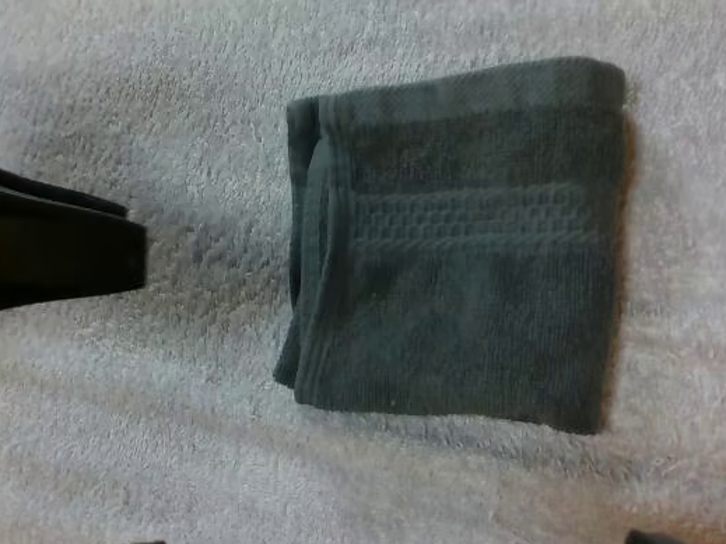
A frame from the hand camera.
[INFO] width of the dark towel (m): 0.141
